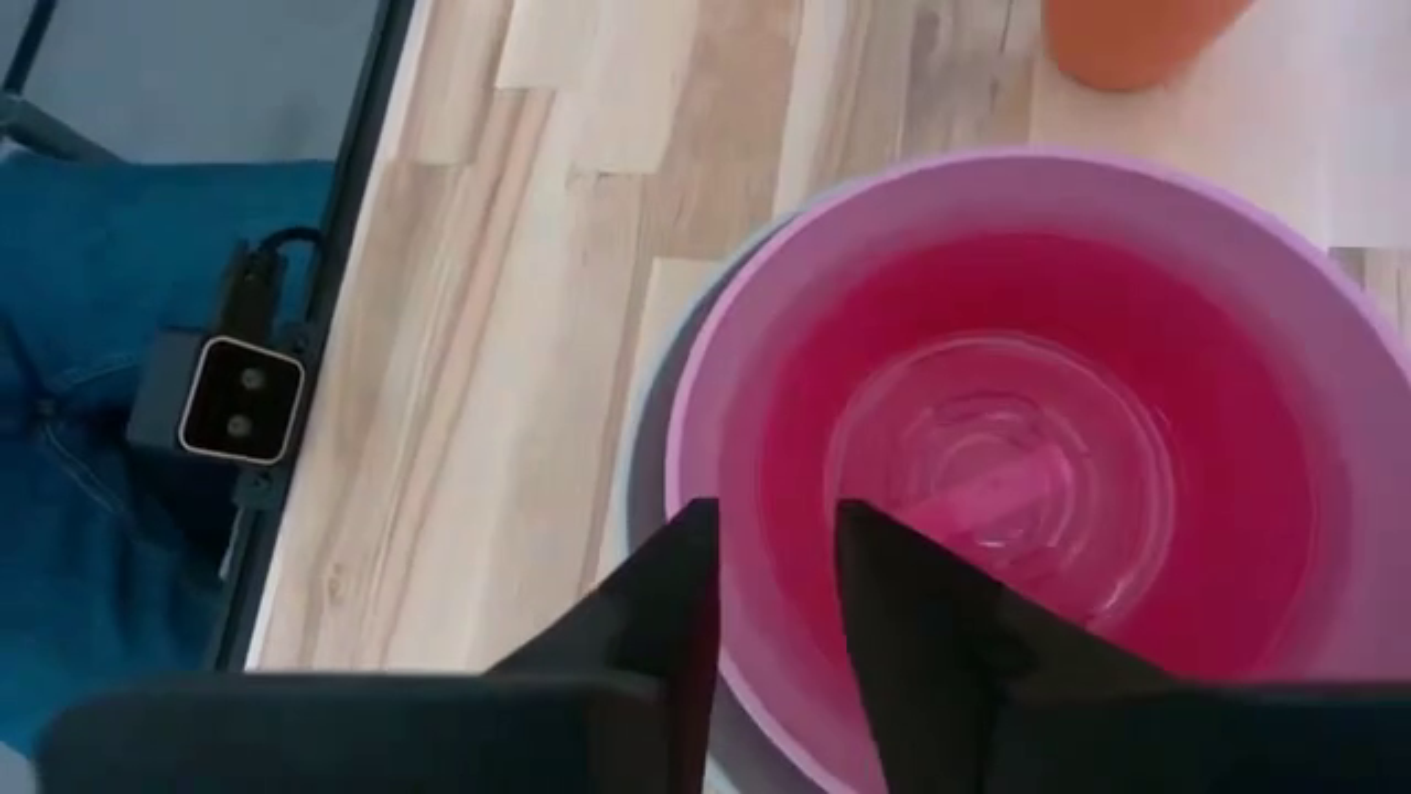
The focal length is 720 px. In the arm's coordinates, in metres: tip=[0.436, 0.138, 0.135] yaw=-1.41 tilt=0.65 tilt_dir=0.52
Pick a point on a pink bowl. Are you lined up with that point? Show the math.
Pink bowl: pixel (1037, 349)
Spot straight below the gripper: (848, 556)
Gap right in the image ≈ 0.059 m
Gap up in the image ≈ 0.056 m
Image right, in the arm's axes = (cos(yaw), sin(yaw)) = (cos(-1.41), sin(-1.41)) = (0.160, -0.987)
Image up, in the arm's axes = (-sin(yaw), cos(yaw)) = (0.987, 0.160)
Move = gap right · image right + gap up · image up = 0.059 · (0.160, -0.987) + 0.056 · (0.987, 0.160) = (0.065, -0.049) m
New position = tip + move = (0.436, 0.138) + (0.065, -0.049) = (0.501, 0.089) m
Distance to move = √(0.065² + (-0.049)²) = 0.081 m
Lined up (within 0.02 m)? 0.081 ≥ 0.02, so no
